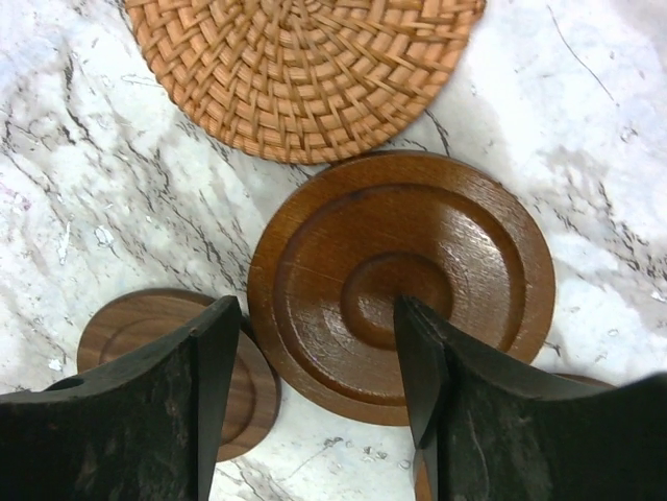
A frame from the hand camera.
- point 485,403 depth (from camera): 6.5 cm
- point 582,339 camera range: 15.8 cm
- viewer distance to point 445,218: 13.6 cm
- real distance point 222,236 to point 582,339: 14.4 cm
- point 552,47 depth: 12.3 cm
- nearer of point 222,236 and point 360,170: Point 360,170
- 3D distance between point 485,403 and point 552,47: 11.2 cm
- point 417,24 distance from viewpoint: 11.9 cm
